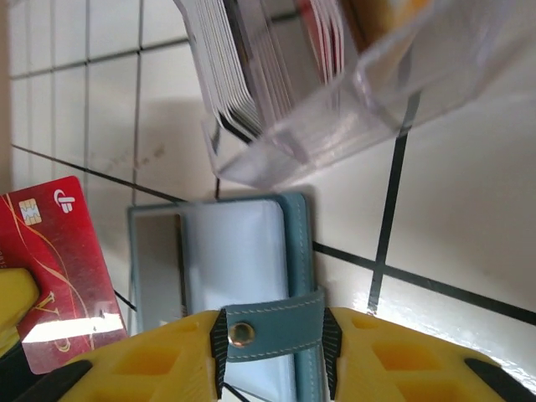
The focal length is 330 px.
(1) How far is the fingertip position from the card @ (59, 260)? I need it in cm.
Solution: It measures 11.2 centimetres.
(2) Forward distance along the tool axis, fingertips to the holder @ (243, 276)? I need it in cm.
Solution: About 6.5 centimetres.
(3) How far must I translate sideways so my jaws align with the holder @ (243, 276)? I need it in cm.
Solution: Estimate: 1.5 centimetres left.
